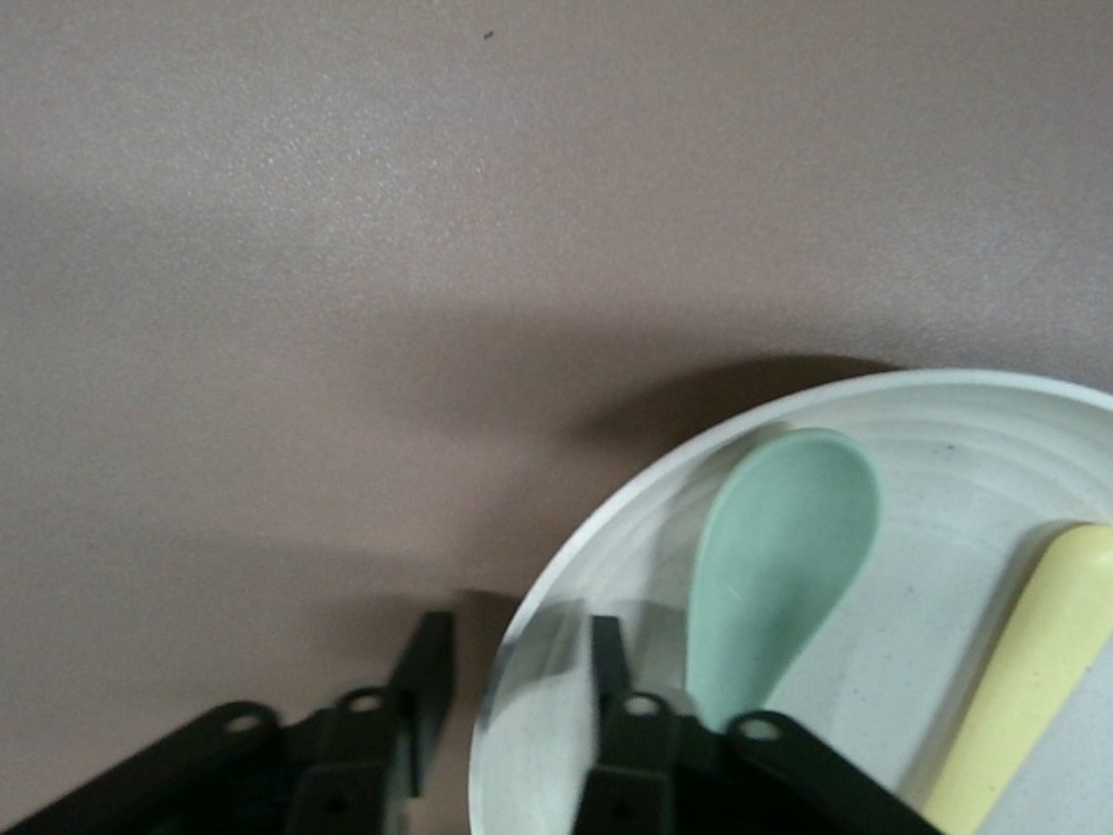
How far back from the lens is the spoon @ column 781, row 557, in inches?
around 6.2 in
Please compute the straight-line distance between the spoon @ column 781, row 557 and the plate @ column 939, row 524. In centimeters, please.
around 4.2 cm
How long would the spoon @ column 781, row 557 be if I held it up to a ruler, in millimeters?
around 70 mm
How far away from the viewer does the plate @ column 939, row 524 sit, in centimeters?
around 16.4 cm
